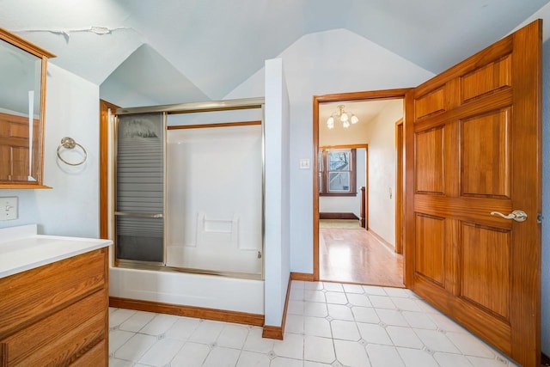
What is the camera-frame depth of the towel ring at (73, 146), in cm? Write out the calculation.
Opposite edges: (56, 151), (87, 151)
Physical size across the line of sight ≈ 19.9 cm
Size in pixels = 87 − 56 = 31 px
Focal length ≈ 200 px
Depth = focal length × physical size / size in pixels = 200 × 19.9 / 31 = 128.4 cm
